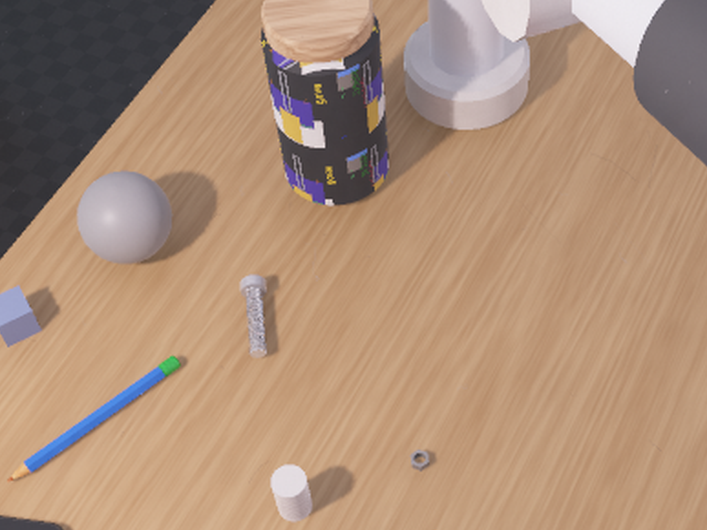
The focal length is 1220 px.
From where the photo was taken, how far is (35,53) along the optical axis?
222.1 centimetres

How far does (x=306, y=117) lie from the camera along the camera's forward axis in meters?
0.706

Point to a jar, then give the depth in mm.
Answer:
(326, 86), 683 mm

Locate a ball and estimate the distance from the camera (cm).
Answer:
(125, 218), 71.9 cm

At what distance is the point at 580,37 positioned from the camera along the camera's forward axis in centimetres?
84.9

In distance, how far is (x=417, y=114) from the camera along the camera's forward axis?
0.818 m

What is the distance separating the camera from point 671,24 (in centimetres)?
36.4

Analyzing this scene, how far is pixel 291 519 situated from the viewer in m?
0.651

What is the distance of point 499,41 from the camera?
77.6 centimetres

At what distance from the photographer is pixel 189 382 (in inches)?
27.88
